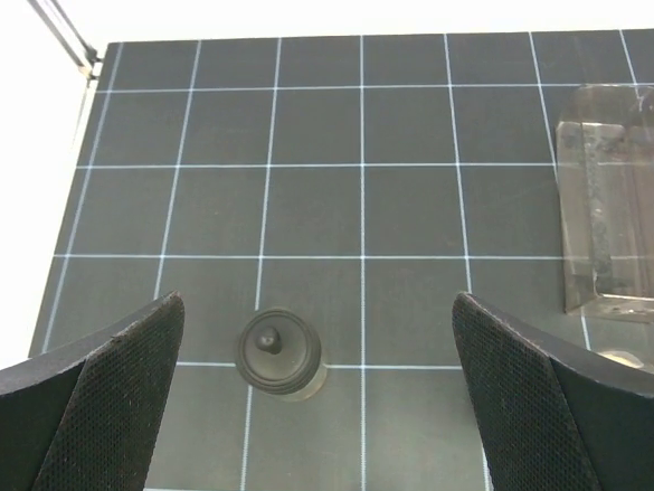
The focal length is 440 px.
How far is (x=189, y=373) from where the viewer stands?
0.409 meters

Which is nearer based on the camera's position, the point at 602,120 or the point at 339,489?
the point at 339,489

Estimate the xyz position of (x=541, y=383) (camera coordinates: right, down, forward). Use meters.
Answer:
(0.045, 0.029, 0.091)

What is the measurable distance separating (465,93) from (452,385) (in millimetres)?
331

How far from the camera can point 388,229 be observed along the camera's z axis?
0.454 meters

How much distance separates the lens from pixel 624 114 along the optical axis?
0.491m

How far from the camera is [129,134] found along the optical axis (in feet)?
1.691

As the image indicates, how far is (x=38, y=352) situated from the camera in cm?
42.3

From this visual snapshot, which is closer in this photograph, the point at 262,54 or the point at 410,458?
the point at 410,458

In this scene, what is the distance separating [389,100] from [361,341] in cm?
28.3

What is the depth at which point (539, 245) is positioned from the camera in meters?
0.440

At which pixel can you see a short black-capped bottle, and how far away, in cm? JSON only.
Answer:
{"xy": [280, 350], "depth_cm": 30.0}

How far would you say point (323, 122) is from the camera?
0.508 m

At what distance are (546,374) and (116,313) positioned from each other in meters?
0.431

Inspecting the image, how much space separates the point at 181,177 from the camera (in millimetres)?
490

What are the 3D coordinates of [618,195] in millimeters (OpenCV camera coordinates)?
(305, -53, 455)

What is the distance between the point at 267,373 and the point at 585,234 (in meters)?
0.348

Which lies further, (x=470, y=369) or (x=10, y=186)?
(x=10, y=186)
